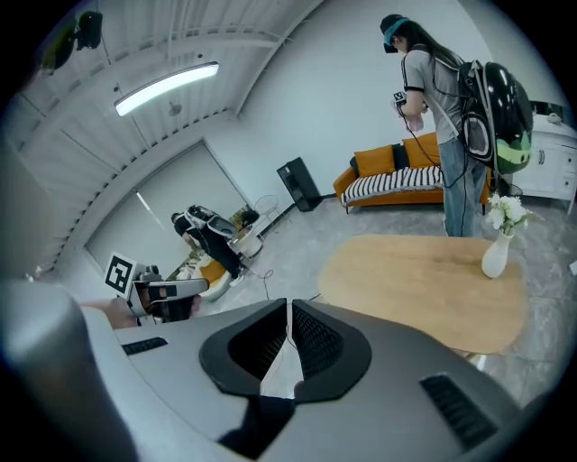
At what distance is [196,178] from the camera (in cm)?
239.6

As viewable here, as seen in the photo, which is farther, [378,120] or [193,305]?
[378,120]

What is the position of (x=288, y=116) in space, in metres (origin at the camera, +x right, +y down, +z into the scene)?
(0.014, -2.011, 1.950)

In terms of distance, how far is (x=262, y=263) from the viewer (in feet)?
6.96

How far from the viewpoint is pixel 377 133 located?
135.6 centimetres

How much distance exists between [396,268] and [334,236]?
1.18m

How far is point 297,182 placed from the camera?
248.1cm

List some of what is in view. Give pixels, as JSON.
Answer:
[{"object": "vase", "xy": [496, 254]}]

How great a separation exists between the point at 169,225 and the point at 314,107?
326.8 cm

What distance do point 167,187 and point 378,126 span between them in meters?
3.64

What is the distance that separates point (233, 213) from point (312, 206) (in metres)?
1.72

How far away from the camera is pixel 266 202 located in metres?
2.96

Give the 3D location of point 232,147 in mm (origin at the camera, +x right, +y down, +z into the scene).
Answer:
(-1213, -1831, 2541)

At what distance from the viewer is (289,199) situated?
3398 mm

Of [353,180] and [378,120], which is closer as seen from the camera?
[378,120]

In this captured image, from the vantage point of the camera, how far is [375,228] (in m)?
1.38

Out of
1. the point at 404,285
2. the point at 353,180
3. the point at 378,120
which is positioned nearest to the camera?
the point at 404,285

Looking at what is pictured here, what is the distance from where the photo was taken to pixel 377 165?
4.768ft
